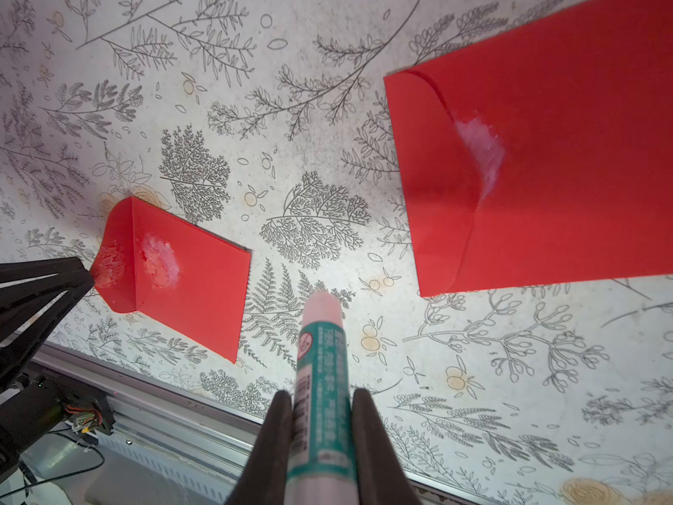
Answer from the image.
Taking depth into account, the spot at (379,431) and the spot at (68,193) are 28.5cm apart.
Looking through the camera, the spot at (414,319) is about 17.2cm away.
The distance from the spot at (414,319) to the spot at (380,357) is 3.6cm.
The distance of the spot at (105,200) from the spot at (262,33) is about 17.0cm.
The spot at (192,88) is at a depth of 15.8cm.
The spot at (105,200) lies at roughly 20.8cm from the camera.
